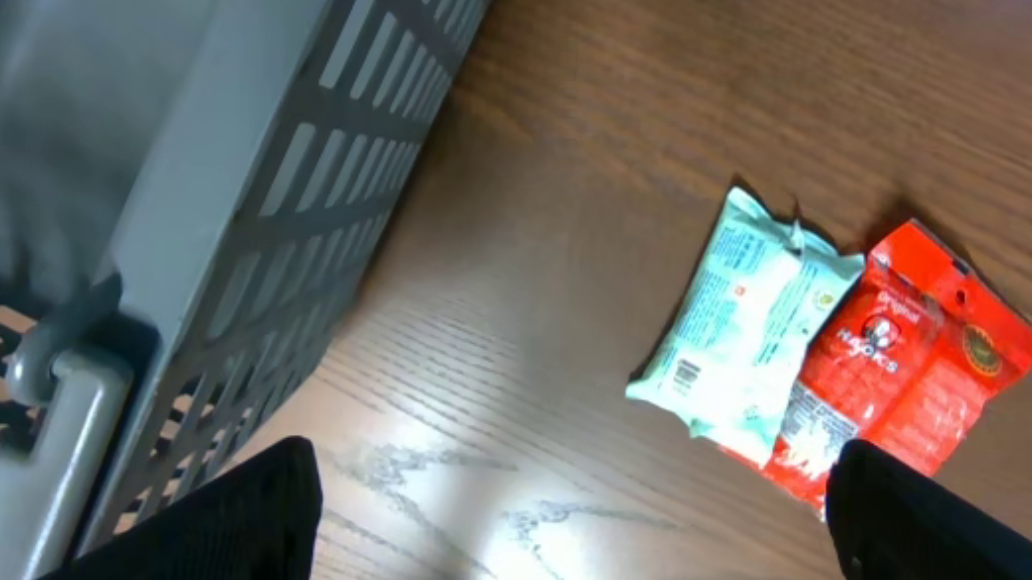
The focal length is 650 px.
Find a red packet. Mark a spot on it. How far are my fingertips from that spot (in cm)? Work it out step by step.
Where the fingertips would meet: pixel (563, 474), depth ≈ 9.5 cm
Red packet: pixel (924, 347), depth ≈ 33.5 cm
Forward = object depth - fingertip depth = 33.5 - 9.5 = 24.0 cm
Right of the fingertips ≈ 18.6 cm
Down from the fingertips ≈ 1.9 cm
Distance = √(forward² + right² + down²) = √(24.0² + 18.6² + 1.9²) = 30.4 cm
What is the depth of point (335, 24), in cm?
14.8
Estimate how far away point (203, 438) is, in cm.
19.2
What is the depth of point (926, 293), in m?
0.35
